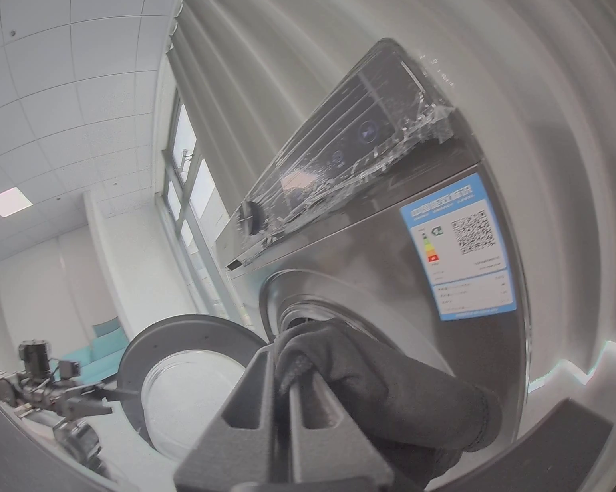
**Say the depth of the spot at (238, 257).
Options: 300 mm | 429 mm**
429 mm

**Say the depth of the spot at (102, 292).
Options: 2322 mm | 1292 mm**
2322 mm

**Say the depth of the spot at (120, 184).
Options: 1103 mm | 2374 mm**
2374 mm

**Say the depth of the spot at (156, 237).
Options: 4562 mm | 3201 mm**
3201 mm

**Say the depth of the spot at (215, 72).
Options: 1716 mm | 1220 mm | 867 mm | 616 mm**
867 mm

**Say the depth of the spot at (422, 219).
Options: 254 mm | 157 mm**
157 mm

